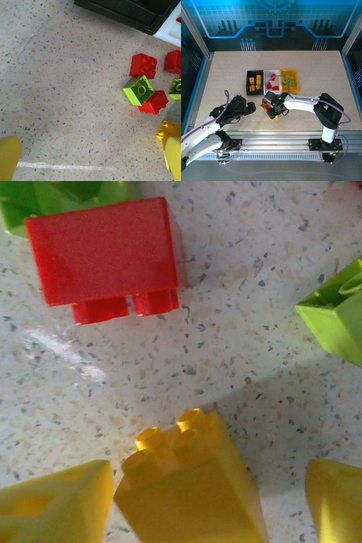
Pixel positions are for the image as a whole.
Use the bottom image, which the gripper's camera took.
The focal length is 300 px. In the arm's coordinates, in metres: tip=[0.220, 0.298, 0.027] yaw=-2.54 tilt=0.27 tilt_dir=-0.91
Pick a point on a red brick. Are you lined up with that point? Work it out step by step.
Red brick: at (105, 252)
Spot straight below the gripper: (208, 474)
Gap right in the image ≈ -0.022 m
Gap up in the image ≈ 0.064 m
Image right, in the arm's axes = (cos(yaw), sin(yaw)) = (cos(-2.54), sin(-2.54)) = (-0.824, -0.566)
Image up, in the arm's axes = (-sin(yaw), cos(yaw)) = (0.566, -0.824)
Move = gap right · image right + gap up · image up = -0.022 · (-0.824, -0.566) + 0.064 · (0.566, -0.824) = (0.054, -0.040) m
New position = tip + move = (0.220, 0.298) + (0.054, -0.040) = (0.274, 0.258) m
Length of the move = √(0.054² + (-0.040)²) = 0.067 m
Lined up (within 0.02 m)? 0.067 ≥ 0.02, so no
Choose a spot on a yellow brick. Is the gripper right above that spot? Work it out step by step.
Yellow brick: at (188, 491)
Spot straight below the gripper: (208, 474)
Gap right in the image ≈ -0.005 m
Gap up in the image ≈ 0.003 m
Image right, in the arm's axes = (cos(yaw), sin(yaw)) = (cos(-2.54), sin(-2.54)) = (-0.824, -0.566)
Image up, in the arm's axes = (-sin(yaw), cos(yaw)) = (0.566, -0.824)
Move = gap right · image right + gap up · image up = -0.005 · (-0.824, -0.566) + 0.003 · (0.566, -0.824) = (0.006, 0.000) m
New position = tip + move = (0.220, 0.298) + (0.006, 0.000) = (0.226, 0.298) m
Length of the move = √(0.006² + 0.000²) = 0.006 m
Lined up (within 0.02 m)? 0.006 < 0.02, so yes
